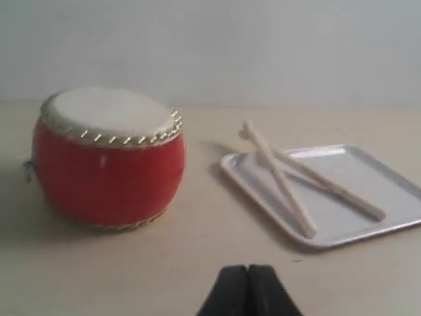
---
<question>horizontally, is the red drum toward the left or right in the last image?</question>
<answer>left</answer>
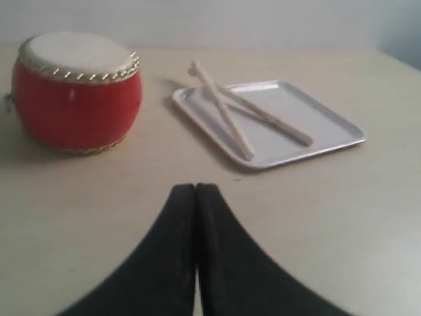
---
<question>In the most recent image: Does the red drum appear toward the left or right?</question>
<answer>left</answer>
